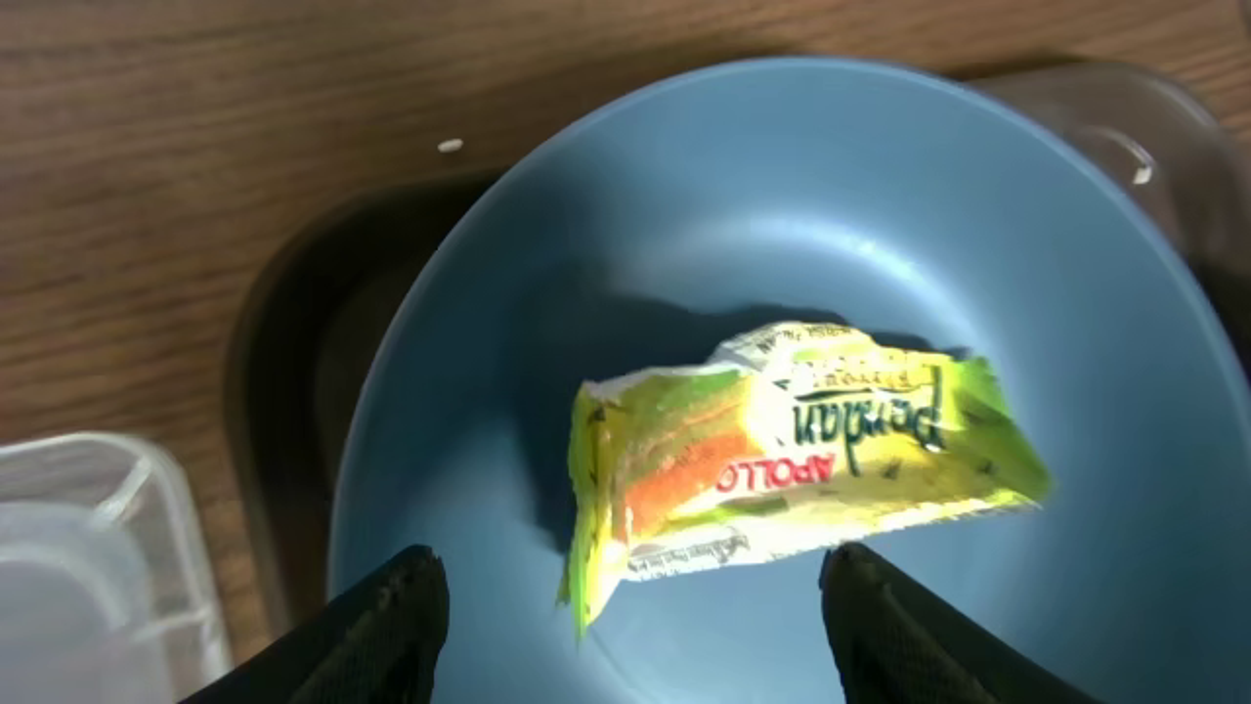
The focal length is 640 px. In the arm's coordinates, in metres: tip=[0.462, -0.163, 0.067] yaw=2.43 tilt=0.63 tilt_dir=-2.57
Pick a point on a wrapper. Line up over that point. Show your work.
Wrapper: pixel (792, 448)
Spot straight below the gripper: (586, 537)
Gap right in the image: about 0.053 m
Gap up in the image: about 0.019 m
Image right, in the arm's axes = (cos(yaw), sin(yaw)) = (cos(2.43), sin(2.43)) = (-0.757, 0.653)
Image up, in the arm's axes = (-sin(yaw), cos(yaw)) = (-0.653, -0.757)
Move = gap right * image right + gap up * image up = 0.053 * (-0.757, 0.653) + 0.019 * (-0.653, -0.757) = (-0.053, 0.020) m
Goal = tip + move = (0.462, -0.163) + (-0.053, 0.020) = (0.409, -0.143) m
Distance to move = sqrt((-0.053)^2 + 0.020^2) = 0.057 m
Lined up to begin with (within 0.02 m)? 0.057 >= 0.02, so no
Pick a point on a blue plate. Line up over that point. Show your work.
Blue plate: pixel (810, 188)
Spot straight below the gripper: (586, 537)
Gap right in the image: about 0.055 m
Gap up in the image: about 0.085 m
Image right, in the arm's axes = (cos(yaw), sin(yaw)) = (cos(2.43), sin(2.43)) = (-0.757, 0.653)
Image up, in the arm's axes = (-sin(yaw), cos(yaw)) = (-0.653, -0.757)
Move = gap right * image right + gap up * image up = 0.055 * (-0.757, 0.653) + 0.085 * (-0.653, -0.757) = (-0.097, -0.028) m
Goal = tip + move = (0.462, -0.163) + (-0.097, -0.028) = (0.365, -0.191) m
Distance to move = sqrt((-0.097)^2 + (-0.028)^2) = 0.101 m
Lined up to begin with (within 0.02 m)? 0.101 >= 0.02, so no
